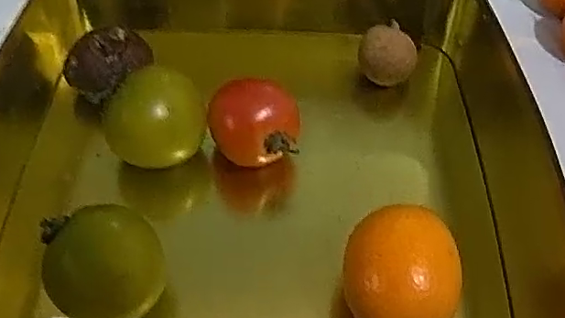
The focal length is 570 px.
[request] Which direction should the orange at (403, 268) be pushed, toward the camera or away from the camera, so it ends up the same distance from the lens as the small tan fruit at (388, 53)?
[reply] away from the camera
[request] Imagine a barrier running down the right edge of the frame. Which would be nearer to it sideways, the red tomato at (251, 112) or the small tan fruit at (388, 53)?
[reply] the small tan fruit
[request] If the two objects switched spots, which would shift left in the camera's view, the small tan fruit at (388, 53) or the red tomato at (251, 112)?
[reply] the small tan fruit
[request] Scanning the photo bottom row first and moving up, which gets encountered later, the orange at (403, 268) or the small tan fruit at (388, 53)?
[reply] the small tan fruit
